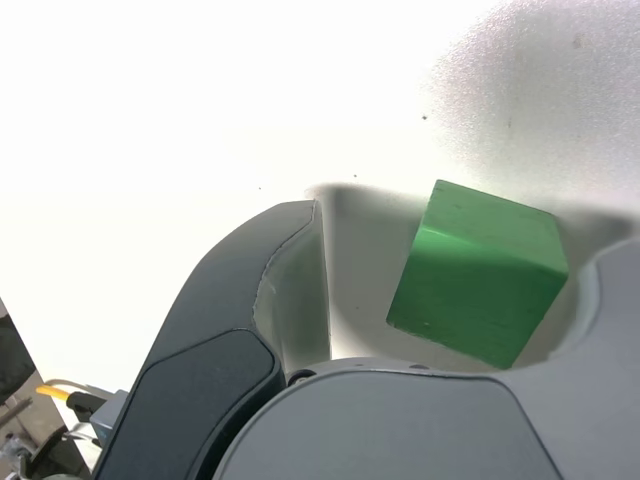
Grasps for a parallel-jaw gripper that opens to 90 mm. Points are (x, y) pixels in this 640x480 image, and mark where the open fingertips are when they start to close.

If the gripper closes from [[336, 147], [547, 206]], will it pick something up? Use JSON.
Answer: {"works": false, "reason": "finger_hits_object"}

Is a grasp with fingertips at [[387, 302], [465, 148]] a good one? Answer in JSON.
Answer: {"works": true}

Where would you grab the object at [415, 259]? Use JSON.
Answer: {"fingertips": [[358, 268], [624, 227]]}

